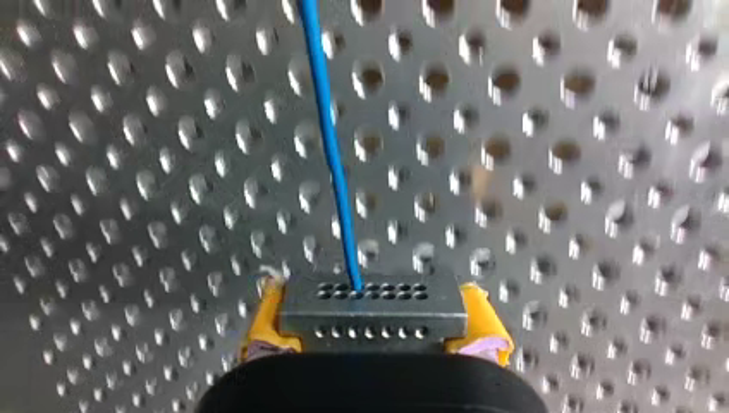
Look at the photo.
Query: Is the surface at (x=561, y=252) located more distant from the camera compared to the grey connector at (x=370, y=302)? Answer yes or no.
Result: Yes
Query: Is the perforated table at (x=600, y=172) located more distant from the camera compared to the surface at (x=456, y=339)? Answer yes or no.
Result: Yes
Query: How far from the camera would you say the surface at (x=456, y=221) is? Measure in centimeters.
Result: The estimated depth of the surface at (x=456, y=221) from the camera is 17 centimeters.
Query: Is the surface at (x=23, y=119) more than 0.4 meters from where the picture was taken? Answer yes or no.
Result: No
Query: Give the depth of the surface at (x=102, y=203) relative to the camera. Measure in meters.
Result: The depth of the surface at (x=102, y=203) is 0.19 meters.
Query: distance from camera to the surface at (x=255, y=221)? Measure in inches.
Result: The distance between the lens and the surface at (x=255, y=221) is 7 inches.
